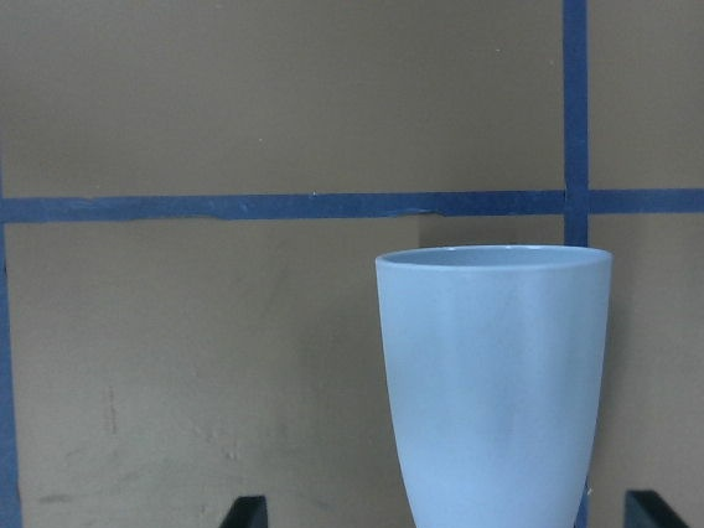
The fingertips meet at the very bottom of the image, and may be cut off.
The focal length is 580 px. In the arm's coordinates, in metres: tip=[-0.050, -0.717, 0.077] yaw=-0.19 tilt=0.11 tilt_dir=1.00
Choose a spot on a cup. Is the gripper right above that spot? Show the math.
Cup: at (493, 409)
Where the gripper would land: (433, 478)
Gap right in the image ≈ 0.018 m
Gap up in the image ≈ 0.025 m
Image right, in the arm's axes = (cos(yaw), sin(yaw)) = (cos(-0.19), sin(-0.19)) = (0.982, -0.189)
Image up, in the arm's axes = (-sin(yaw), cos(yaw)) = (0.189, 0.982)
Move = gap right × image right + gap up × image up = 0.018 × (0.982, -0.189) + 0.025 × (0.189, 0.982) = (0.022, 0.021) m
New position = tip + move = (-0.050, -0.717) + (0.022, 0.021) = (-0.028, -0.696) m
Distance to move = √(0.022² + 0.021²) = 0.030 m
Lined up (within 0.02 m)? 0.030 ≥ 0.02, so no
